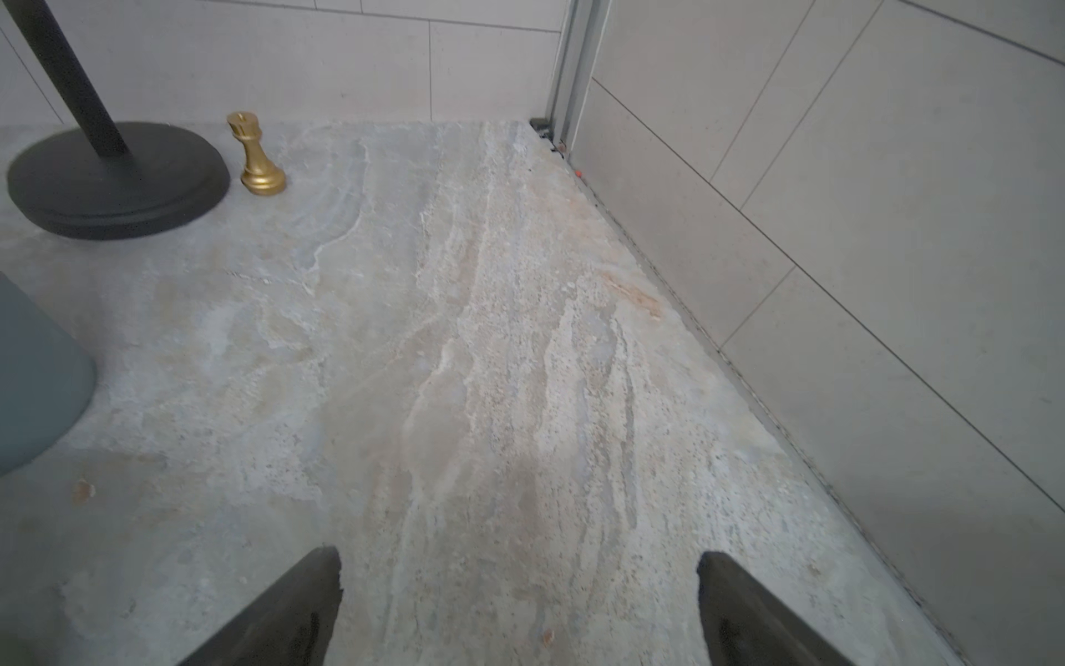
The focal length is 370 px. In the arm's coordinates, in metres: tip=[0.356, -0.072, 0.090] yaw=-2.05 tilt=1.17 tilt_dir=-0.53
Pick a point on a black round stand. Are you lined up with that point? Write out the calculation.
Black round stand: pixel (115, 179)
Going straight down, the gripper lands at: (493, 611)
Gap right in the picture ≈ -0.263 m
Gap up in the picture ≈ 0.214 m
Picture right, in the arm's axes = (cos(yaw), sin(yaw)) = (cos(-2.05), sin(-2.05)) = (-0.461, -0.887)
Picture up, in the arm's axes = (-sin(yaw), cos(yaw)) = (0.887, -0.461)
Move = gap right × picture right + gap up × picture up = -0.263 × (-0.461, -0.887) + 0.214 × (0.887, -0.461) = (0.311, 0.135) m
New position = tip + move = (0.356, -0.072) + (0.311, 0.135) = (0.667, 0.063) m
Distance to move = √(0.311² + 0.135²) = 0.339 m
Lined up (within 0.02 m)? 0.339 ≥ 0.02, so no
